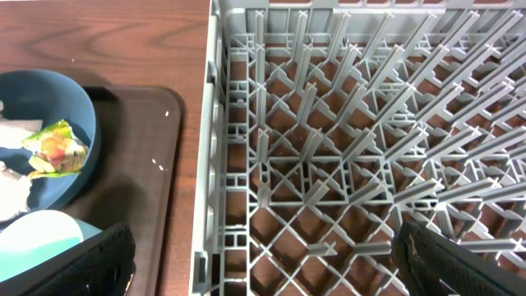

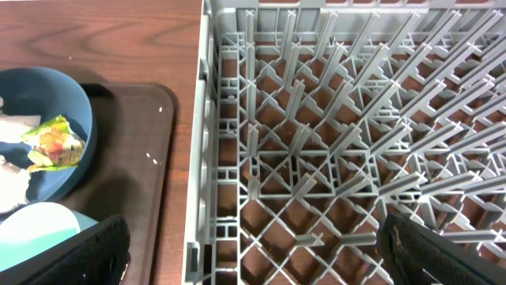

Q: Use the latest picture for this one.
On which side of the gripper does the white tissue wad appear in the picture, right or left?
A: Left.
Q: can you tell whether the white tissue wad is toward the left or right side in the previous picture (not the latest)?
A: Left.
